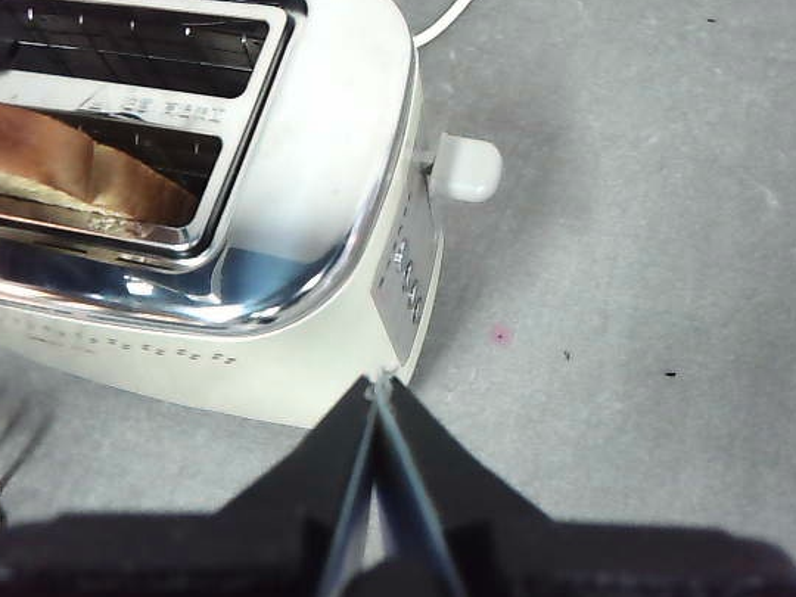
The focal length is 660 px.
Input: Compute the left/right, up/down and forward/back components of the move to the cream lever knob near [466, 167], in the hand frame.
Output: right by 3.2 cm / up by 1.0 cm / forward by 15.2 cm
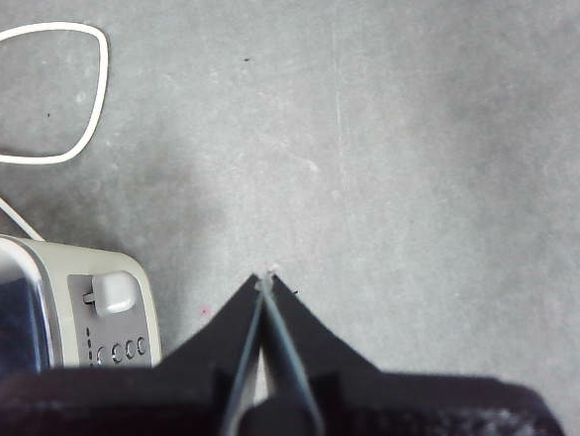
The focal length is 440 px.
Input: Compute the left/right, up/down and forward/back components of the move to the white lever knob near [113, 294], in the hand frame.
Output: left by 10.9 cm / down by 10.3 cm / forward by 14.9 cm
